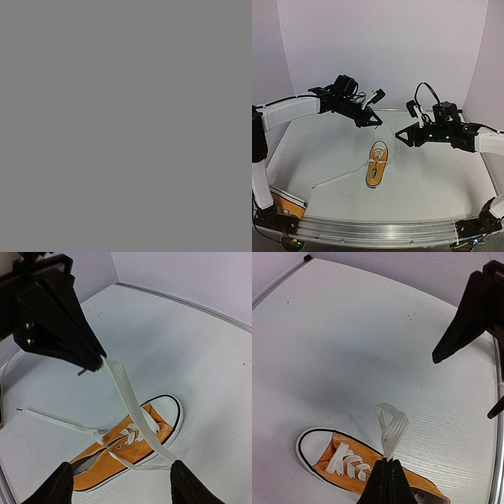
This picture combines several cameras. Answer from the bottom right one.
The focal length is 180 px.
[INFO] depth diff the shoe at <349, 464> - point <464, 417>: -12 centimeters.
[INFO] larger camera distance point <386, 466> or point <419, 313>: Point <419, 313>.
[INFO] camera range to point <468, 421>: 35 centimeters.
